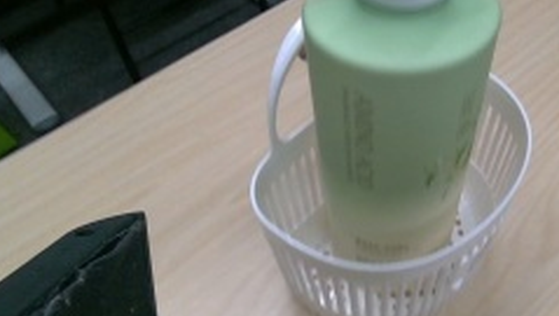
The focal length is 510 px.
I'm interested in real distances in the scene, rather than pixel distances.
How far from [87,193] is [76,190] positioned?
0.01 metres

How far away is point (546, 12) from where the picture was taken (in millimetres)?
480

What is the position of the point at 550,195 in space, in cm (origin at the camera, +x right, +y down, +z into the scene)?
(19.8, 2.6, 34.5)

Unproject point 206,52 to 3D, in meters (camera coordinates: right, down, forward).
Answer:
(-0.066, -0.099, 0.511)

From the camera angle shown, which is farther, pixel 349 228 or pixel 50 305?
pixel 349 228

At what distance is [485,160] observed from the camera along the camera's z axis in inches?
12.11

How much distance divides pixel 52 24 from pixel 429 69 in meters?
1.80

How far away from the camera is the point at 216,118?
44.9 cm

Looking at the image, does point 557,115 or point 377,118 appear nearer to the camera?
point 377,118

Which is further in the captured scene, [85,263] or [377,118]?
[377,118]

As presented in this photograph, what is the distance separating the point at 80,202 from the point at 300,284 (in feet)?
0.69

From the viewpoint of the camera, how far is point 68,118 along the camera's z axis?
146.7 centimetres

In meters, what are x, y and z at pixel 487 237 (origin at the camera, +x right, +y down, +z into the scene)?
(0.105, 0.040, 0.243)

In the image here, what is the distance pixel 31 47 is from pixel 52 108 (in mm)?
360

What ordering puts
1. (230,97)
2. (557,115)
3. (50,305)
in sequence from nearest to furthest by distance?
(50,305), (557,115), (230,97)

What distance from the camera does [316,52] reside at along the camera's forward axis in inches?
7.64

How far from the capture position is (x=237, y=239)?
364mm

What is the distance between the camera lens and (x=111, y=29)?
1.31 m

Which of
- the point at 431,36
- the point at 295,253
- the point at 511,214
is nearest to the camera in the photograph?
the point at 431,36

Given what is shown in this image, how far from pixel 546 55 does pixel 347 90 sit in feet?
1.11

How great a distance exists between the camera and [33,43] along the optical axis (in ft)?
5.62

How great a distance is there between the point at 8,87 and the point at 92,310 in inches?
63.64

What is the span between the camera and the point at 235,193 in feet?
1.29
